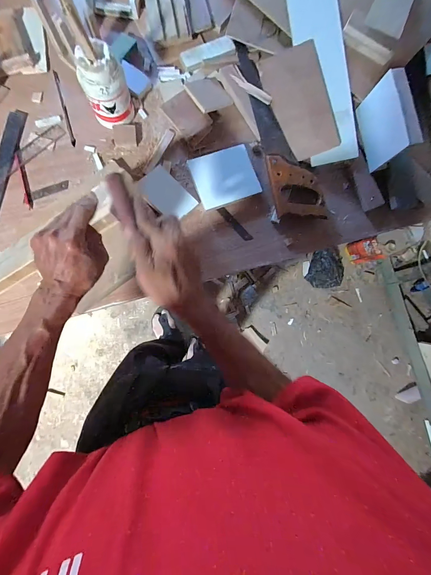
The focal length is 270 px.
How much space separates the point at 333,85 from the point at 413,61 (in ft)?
0.846

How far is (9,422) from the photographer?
294mm

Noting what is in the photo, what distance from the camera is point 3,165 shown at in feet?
1.774

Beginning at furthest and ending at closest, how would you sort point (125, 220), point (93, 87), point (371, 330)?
point (371, 330) → point (93, 87) → point (125, 220)

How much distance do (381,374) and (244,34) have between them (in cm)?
148.9

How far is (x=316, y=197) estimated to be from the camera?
22.77 inches

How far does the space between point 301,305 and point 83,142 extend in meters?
1.129

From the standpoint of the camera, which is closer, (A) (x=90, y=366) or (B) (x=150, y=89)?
(B) (x=150, y=89)

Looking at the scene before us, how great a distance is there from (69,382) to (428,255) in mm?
1905

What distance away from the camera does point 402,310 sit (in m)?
1.414

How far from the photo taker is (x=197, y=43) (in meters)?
0.592

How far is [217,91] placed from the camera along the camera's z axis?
0.595 m

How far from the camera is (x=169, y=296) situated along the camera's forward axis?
0.312 metres

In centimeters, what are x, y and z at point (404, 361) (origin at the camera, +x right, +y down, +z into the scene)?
(93.1, 36.5, 134.6)

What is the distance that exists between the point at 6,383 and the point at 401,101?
2.460 ft

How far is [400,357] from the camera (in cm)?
134.8

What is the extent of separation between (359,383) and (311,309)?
432 millimetres

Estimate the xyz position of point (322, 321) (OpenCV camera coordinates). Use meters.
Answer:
(0.537, 0.167, 1.375)

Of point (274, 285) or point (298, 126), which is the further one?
point (274, 285)

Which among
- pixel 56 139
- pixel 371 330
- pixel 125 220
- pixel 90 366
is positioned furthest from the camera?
pixel 371 330

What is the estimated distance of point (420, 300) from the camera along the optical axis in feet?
4.618

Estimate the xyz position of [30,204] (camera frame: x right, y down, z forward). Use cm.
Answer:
(-36.8, -16.6, 54.6)

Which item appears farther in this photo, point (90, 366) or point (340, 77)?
point (90, 366)
